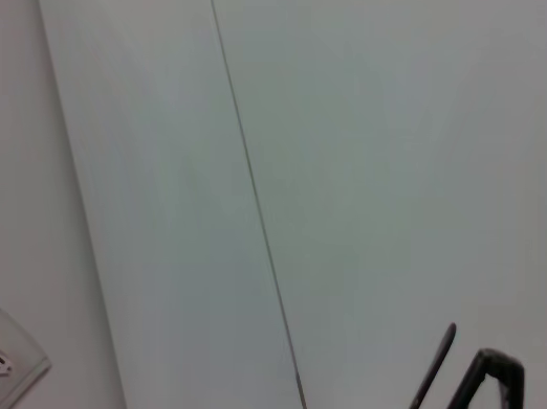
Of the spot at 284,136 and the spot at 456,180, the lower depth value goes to the spot at 456,180.
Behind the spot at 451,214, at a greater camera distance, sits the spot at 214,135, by 221 mm.
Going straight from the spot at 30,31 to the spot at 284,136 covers 548 mm.
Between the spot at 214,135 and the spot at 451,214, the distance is 318 mm.
